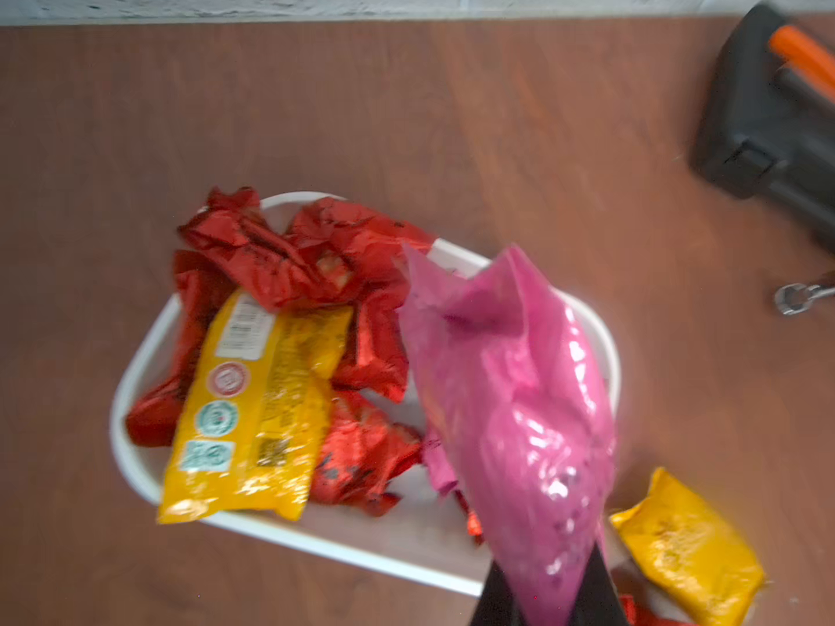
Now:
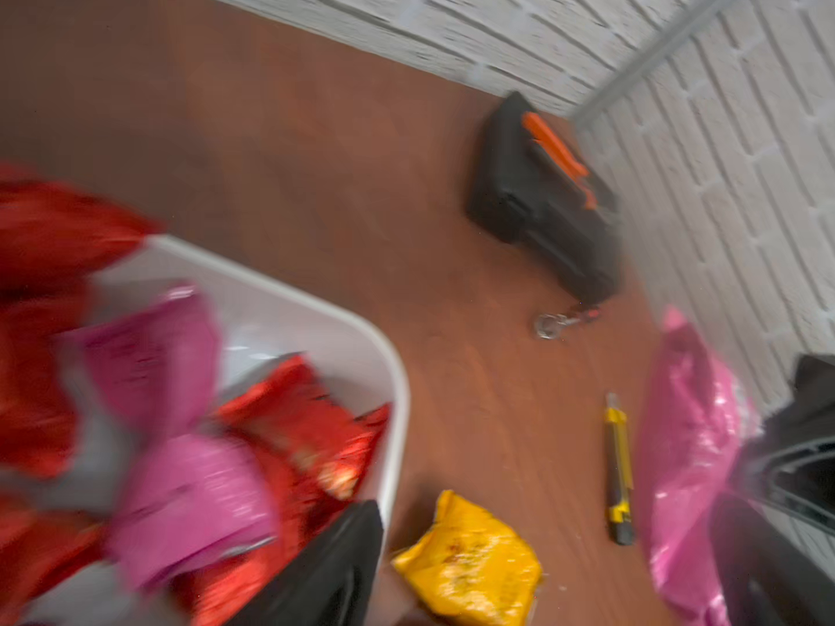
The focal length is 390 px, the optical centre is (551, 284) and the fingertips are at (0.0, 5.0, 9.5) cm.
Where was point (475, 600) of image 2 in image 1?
[685, 580]
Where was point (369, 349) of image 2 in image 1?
[588, 329]
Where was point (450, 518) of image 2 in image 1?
[662, 494]
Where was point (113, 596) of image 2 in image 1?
[426, 487]
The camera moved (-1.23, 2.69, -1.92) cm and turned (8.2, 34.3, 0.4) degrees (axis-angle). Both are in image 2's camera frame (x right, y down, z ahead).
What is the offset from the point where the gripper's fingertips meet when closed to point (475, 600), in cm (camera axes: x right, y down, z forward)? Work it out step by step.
Same point in image 1: (685, 580)
Lens distortion: small
Without the rotation = (685, 580) rotated by (-8.2, -34.3, -0.4) degrees = (448, 670)
Shift in y = 670 - 600 = 70 px
Pixels from centre = 670 - 284 = 386 px
Depth = (focal length · move down - pixels from centre · move ahead) / shift = (390 · 2.69 - 386 · (-1.92)) / 70 = (1049.1 - (-741.12)) / 70 = 1790.22 / 70 = 25.6 cm
Right of the camera ≈ -5.0 cm
Down from the camera ≈ 19.5 cm
Offset = (right, down, depth) - fingertips = (-5.0, 19.5, 25.6) - (0.0, 5.0, 9.5) = (-5.0, 14.5, 16.1) cm
Between the fingers? no
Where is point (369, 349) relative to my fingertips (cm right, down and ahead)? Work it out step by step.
Same point in image 1: (588, 329)
Lens distortion: small
Without the rotation = (588, 329) rotated by (-8.2, -34.3, -0.4) degrees = (333, 400)
Shift in y = 400 - 349 = 51 px
Pixels from centre = 400 - 284 = 116 px
Depth = (focal length · move down - pixels from centre · move ahead) / shift = (390 · 2.69 - 116 · (-1.92)) / 51 = (1049.1 - (-222.72)) / 51 = 1271.82 / 51 = 24.9 cm
Right of the camera ≈ -11.6 cm
Down from the camera ≈ 3.9 cm
Offset = (right, down, depth) - fingertips = (-11.6, 3.9, 24.9) - (0.0, 5.0, 9.5) = (-11.6, -1.1, 15.4) cm
Between the fingers? no
